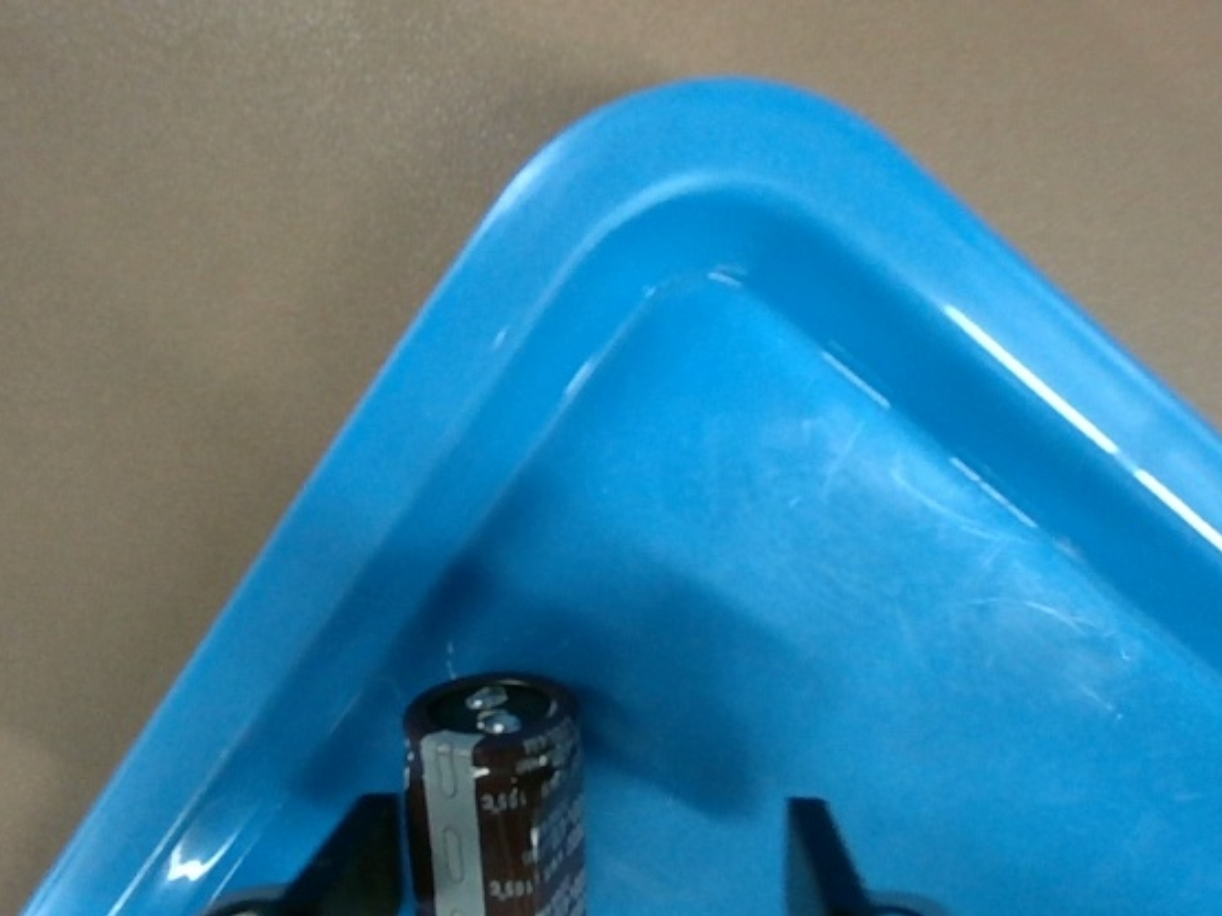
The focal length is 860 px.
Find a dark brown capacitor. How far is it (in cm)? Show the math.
Location: (500, 859)
Edges: (412, 867), (584, 860)
Apparent size = √((584 - 412)² + (867 - 860)²) = 172 px
Physical size ≈ 2.8 cm
Depth = focal length × physical size / apparent size = 860 × 2.8 / 172 = 14.0 cm
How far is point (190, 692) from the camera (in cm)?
12.9
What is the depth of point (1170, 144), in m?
0.139
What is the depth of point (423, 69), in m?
0.135
